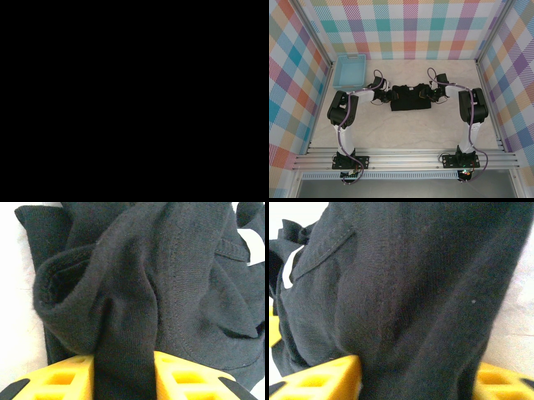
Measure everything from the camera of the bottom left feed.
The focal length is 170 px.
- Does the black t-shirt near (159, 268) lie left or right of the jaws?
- right
